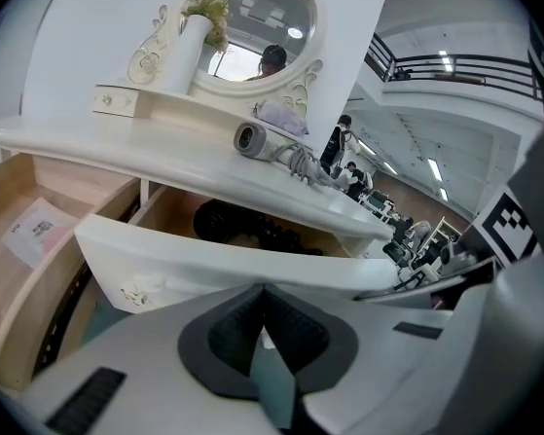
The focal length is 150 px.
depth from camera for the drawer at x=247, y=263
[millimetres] The drawer at x=247, y=263 sits about 114 millimetres away.
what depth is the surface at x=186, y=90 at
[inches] Estimated at 11.1 inches.
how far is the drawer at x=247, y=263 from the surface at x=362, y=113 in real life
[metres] That's roughly 4.221 metres.
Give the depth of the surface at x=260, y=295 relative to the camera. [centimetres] Close to 10.0 centimetres.
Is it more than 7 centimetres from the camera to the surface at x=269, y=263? Yes.
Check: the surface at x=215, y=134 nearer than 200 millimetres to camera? No.
